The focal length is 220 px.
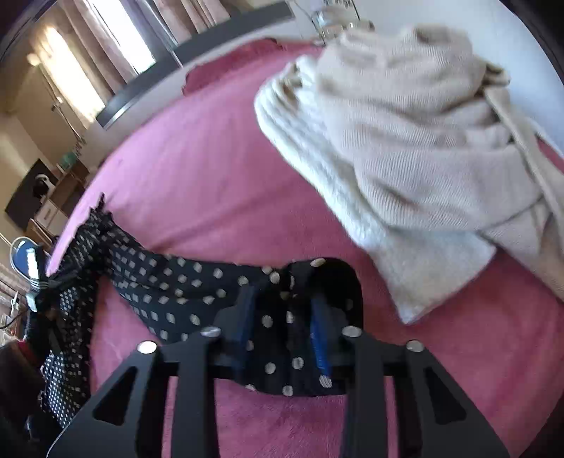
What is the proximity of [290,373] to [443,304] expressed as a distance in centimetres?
10.1

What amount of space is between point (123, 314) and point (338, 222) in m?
0.24

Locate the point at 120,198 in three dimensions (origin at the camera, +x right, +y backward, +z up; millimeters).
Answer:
(-370, -404, 86)

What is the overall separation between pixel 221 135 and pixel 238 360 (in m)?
0.35

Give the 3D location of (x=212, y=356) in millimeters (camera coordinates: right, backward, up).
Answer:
(-23, -66, -44)

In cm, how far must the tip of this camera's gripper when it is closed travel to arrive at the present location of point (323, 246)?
4.7

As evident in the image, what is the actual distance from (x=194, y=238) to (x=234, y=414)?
0.529ft

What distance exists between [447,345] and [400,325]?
0.03 m

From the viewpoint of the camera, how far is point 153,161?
1.419ft

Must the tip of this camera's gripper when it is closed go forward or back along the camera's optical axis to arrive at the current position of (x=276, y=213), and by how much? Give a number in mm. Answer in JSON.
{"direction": "forward", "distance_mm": 51}

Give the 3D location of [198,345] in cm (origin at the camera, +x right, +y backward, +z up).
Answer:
(-2.9, -6.8, -4.0)

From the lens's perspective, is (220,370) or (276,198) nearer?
(220,370)

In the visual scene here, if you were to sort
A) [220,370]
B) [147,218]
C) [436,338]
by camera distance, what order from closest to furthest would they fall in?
[220,370], [436,338], [147,218]

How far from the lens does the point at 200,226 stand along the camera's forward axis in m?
0.21

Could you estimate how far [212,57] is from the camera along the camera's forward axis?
3.407 ft

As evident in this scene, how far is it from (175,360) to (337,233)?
0.13 m

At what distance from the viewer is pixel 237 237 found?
18.3cm

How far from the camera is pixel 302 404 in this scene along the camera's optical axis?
3.87 inches

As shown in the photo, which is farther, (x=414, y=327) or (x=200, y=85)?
(x=200, y=85)

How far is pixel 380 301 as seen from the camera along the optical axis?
4.64 inches

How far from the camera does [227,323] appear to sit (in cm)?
8.3

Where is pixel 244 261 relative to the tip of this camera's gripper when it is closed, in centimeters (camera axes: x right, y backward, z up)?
(-2.7, -3.7, 1.6)

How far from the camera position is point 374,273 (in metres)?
0.13

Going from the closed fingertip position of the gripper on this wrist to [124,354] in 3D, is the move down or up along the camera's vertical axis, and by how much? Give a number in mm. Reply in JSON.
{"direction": "down", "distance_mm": 87}

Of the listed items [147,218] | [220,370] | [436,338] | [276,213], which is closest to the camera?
[220,370]

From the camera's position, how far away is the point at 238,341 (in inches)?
2.82

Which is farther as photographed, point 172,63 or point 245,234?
point 172,63
